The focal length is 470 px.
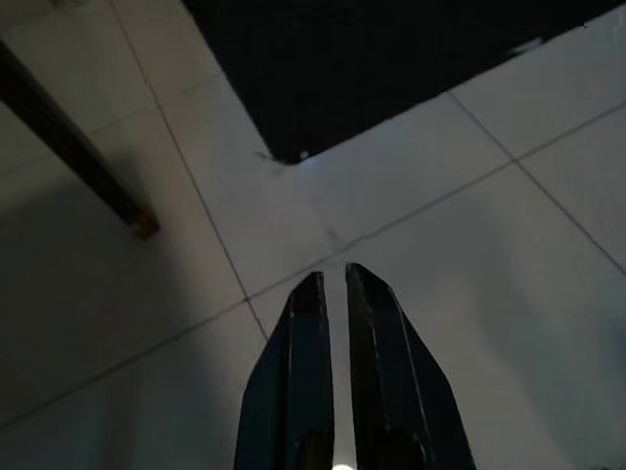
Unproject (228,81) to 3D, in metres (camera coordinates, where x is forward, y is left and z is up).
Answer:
(1.043, 0.194, 0.350)

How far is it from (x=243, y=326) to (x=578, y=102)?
747mm

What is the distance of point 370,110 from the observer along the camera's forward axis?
3.075 ft

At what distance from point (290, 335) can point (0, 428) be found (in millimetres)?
947

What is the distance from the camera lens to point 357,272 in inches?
4.01

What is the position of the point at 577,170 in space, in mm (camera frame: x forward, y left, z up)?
(830, -466, 115)

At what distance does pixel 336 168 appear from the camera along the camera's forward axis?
88.2cm

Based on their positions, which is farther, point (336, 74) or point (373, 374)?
point (336, 74)

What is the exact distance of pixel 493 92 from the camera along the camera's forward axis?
0.920 meters

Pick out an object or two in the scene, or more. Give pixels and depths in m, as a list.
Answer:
- table leg (56, 129): 0.591 m

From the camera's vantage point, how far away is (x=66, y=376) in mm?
801

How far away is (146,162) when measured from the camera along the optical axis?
0.958m

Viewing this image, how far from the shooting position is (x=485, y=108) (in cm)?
90.4

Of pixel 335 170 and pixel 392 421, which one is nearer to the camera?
pixel 392 421

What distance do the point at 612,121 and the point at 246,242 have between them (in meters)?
0.709

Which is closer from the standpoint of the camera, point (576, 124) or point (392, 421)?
point (392, 421)

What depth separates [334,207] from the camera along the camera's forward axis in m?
0.844

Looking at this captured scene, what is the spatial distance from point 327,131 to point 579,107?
478mm
